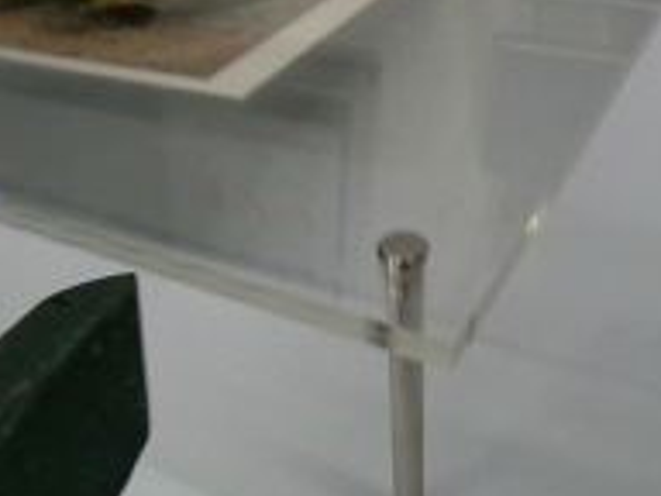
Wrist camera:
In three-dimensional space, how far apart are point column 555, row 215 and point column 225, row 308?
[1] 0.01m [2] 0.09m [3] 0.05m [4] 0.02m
2
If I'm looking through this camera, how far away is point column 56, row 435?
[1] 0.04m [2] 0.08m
2
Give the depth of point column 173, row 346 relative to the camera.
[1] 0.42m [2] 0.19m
2
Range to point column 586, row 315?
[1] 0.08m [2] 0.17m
2
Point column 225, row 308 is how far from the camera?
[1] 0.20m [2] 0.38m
1
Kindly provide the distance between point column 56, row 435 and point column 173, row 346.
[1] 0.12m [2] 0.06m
1
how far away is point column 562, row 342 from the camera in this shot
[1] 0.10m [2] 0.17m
2
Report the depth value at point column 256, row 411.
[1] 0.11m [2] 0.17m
2
